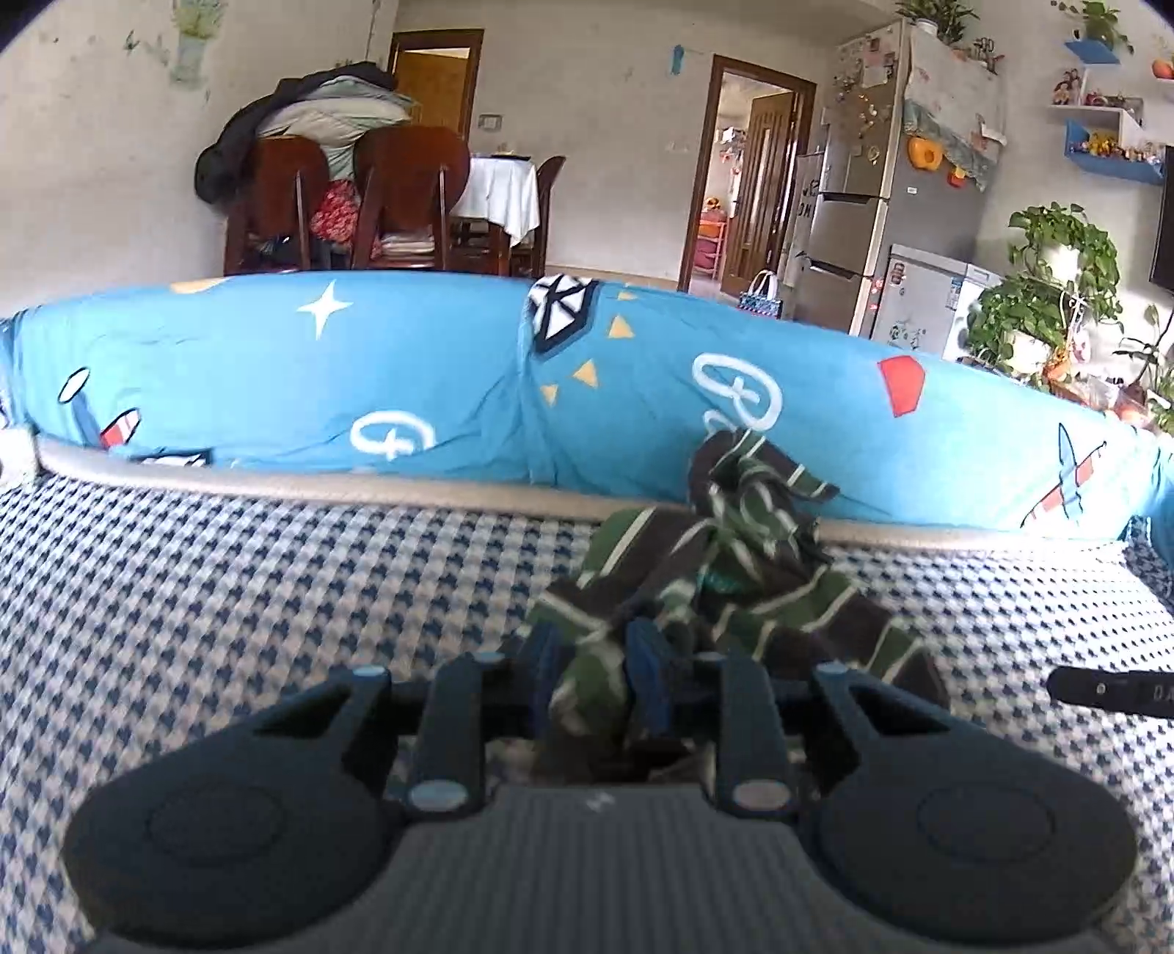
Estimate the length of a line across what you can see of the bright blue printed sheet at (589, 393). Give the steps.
True size ≈ 18.1 cm
Endpoints: (581, 491), (599, 283)
Apparent size = sqrt((599 - 581)^2 + (491 - 283)^2) = 209 px
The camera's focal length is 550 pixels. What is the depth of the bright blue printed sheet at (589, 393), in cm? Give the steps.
Depth = focal length * true size / apparent size = 550 * 18.1 / 209 = 47.6 cm
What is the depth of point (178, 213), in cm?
108.2
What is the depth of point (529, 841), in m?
0.052
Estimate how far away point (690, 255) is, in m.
3.901
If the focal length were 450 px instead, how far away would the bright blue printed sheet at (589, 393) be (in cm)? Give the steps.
Depth = focal length * true size / apparent size = 450 * 18.1 / 209 = 39.0 cm
